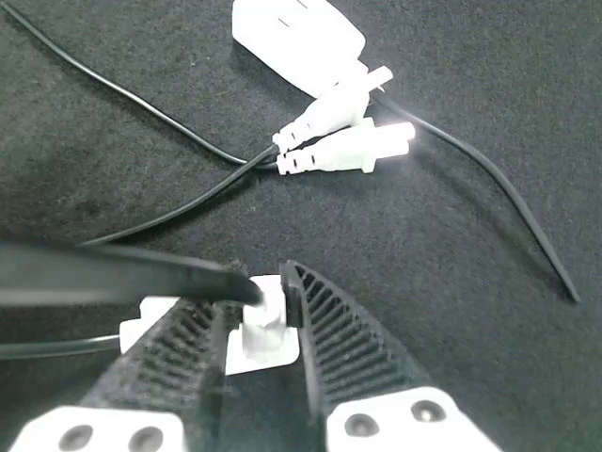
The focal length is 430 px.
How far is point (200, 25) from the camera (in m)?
0.181
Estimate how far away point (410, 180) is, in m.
0.179
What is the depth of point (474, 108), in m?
0.190
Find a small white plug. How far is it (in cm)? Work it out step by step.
Location: (354, 148)
Edges: (307, 171), (412, 126)
Apparent size = sqrt((412 - 307)**2 + (171 - 126)**2) = 114 px
Real size ~ 4.3 cm
Distance = focal length * real size / apparent size = 430 * 4.3 / 114 = 16.2 cm
